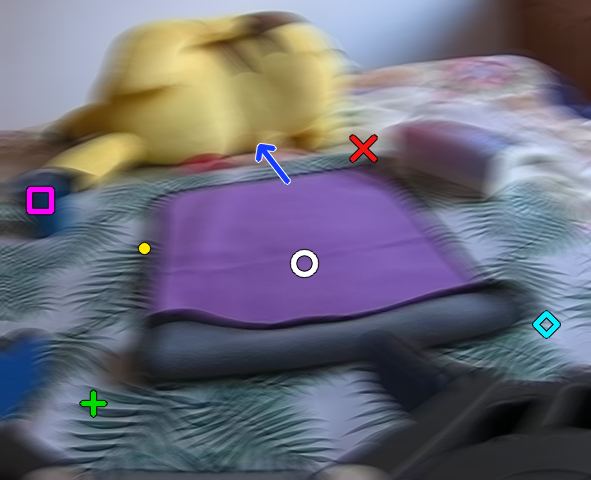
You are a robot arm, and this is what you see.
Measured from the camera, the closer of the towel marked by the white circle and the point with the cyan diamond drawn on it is the point with the cyan diamond drawn on it.
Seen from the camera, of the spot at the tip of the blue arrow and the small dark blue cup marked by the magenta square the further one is the spot at the tip of the blue arrow.
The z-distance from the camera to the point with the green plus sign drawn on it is 0.301 meters.
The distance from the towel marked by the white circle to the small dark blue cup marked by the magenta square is 0.287 meters.
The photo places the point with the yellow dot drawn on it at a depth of 0.482 meters.
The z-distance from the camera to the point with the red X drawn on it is 0.746 meters.
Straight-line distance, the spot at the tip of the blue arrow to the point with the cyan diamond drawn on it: 0.504 meters.
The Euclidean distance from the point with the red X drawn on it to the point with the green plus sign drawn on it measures 0.562 meters.
